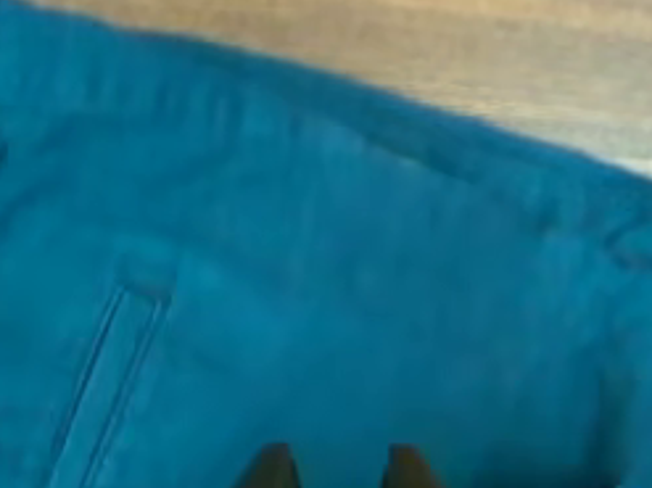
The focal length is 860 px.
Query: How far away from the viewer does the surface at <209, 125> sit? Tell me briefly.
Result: Maybe 0.282 meters.
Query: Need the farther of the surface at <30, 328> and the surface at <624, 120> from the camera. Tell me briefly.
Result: I think the surface at <624, 120>.
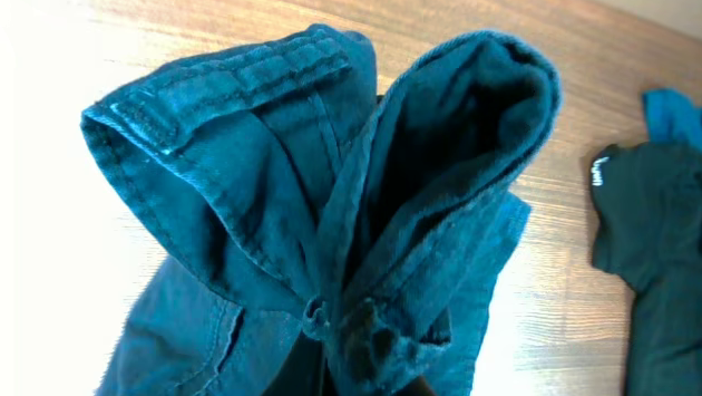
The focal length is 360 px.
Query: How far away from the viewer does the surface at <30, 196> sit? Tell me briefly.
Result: Maybe 0.226 meters.
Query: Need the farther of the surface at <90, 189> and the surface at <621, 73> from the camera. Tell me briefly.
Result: I think the surface at <621, 73>.
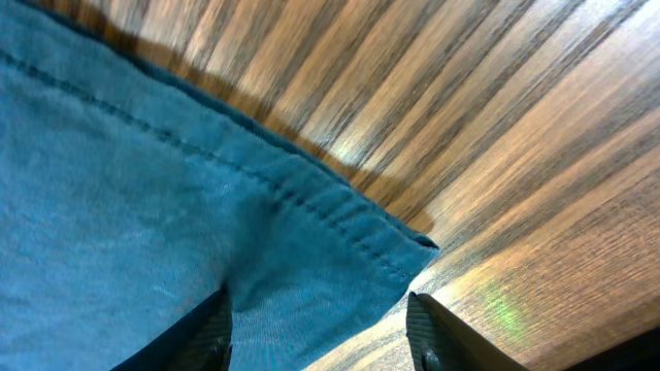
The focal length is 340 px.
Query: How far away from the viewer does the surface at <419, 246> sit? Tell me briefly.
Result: Maybe 0.091 meters.
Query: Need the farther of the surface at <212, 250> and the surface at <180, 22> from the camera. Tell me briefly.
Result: I think the surface at <212, 250>.
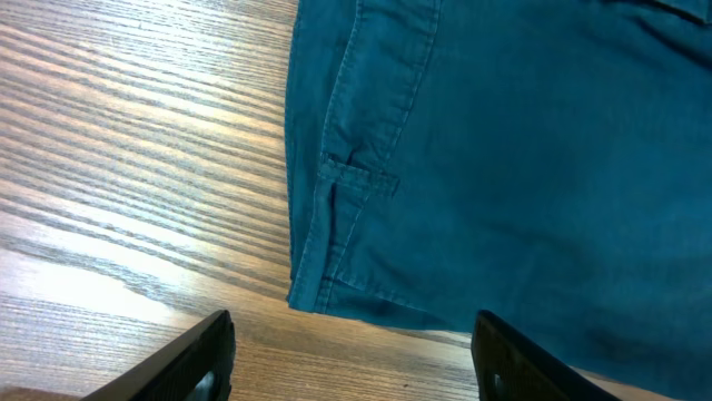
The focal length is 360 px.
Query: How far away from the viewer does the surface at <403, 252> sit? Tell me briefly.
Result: Maybe 0.207 meters.
